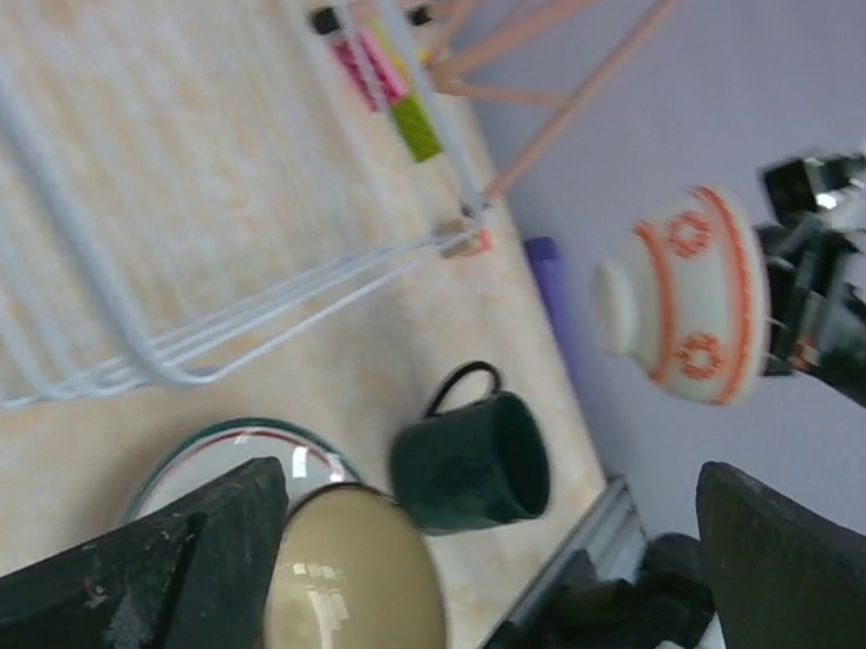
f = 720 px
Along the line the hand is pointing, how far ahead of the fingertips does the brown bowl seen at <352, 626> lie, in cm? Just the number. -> 6.4
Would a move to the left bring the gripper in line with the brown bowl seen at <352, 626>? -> Yes
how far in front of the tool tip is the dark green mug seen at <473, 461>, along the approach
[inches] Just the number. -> 7.0
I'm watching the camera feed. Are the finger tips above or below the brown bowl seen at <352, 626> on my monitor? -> Above
